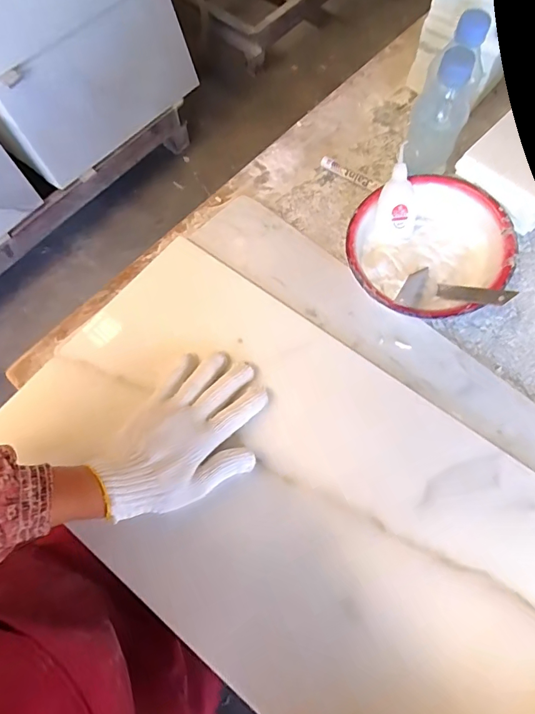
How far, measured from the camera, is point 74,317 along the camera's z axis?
547mm

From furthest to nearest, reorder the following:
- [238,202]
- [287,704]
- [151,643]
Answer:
1. [238,202]
2. [151,643]
3. [287,704]

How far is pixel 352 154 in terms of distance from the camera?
2.029 ft

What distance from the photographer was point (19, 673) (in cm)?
31.8

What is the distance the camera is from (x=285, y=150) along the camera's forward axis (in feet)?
2.056

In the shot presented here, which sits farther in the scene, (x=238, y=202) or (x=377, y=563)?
(x=238, y=202)

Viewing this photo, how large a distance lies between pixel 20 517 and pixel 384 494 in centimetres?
30.4

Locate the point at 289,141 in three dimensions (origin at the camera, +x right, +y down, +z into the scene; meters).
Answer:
(0.030, -0.295, 0.636)

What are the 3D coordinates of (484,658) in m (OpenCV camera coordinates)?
(0.176, 0.245, 0.378)

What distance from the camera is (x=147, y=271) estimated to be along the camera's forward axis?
1.756 ft

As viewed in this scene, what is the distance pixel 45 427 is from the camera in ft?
1.498

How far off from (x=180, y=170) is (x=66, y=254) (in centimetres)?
49.6

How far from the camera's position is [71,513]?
14.76 inches

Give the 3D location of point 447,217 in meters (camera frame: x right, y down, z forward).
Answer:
(0.207, -0.161, 0.533)

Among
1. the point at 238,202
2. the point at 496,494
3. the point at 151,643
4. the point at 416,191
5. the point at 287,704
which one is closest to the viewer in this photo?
the point at 287,704

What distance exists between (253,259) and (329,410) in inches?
7.70

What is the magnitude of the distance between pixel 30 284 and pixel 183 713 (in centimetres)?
136.2

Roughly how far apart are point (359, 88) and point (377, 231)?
0.924 feet

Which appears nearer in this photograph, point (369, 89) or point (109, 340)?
point (109, 340)

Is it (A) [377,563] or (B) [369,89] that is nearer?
(A) [377,563]

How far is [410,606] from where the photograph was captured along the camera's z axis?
398 mm

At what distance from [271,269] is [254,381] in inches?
5.49

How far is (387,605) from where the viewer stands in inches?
15.75
